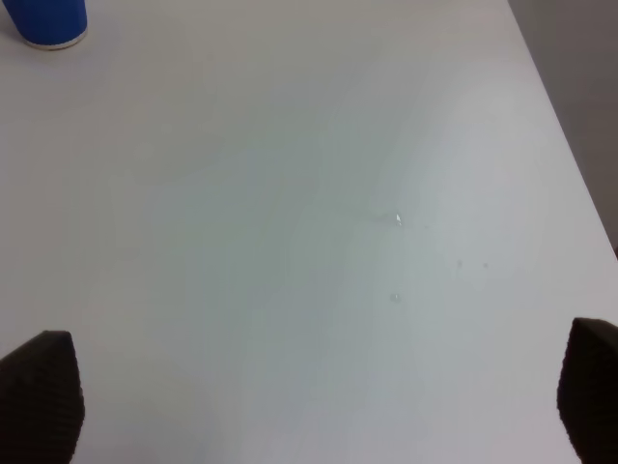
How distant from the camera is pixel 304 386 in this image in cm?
33.9

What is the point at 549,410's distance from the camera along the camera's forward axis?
340 mm

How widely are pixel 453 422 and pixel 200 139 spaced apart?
10.84 inches

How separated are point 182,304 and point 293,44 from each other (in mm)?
284

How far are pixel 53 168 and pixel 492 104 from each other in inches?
14.09

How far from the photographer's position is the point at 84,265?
38.0cm

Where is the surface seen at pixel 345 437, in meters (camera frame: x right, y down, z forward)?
(0.021, 0.111, 0.322)

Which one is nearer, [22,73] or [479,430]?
[479,430]

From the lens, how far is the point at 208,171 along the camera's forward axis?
43.6cm

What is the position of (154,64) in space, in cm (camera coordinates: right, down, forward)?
(-13.1, -14.8, 50.7)

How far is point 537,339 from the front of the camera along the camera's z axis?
1.202ft

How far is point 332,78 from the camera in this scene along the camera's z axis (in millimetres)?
511

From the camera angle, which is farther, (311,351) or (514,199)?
(514,199)

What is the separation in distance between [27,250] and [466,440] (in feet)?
0.972

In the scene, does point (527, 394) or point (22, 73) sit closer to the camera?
point (527, 394)

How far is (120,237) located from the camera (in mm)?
395

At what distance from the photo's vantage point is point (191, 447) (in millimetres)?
315

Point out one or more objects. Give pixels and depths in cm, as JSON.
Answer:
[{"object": "blue cup", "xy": [47, 21], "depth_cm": 47.9}]
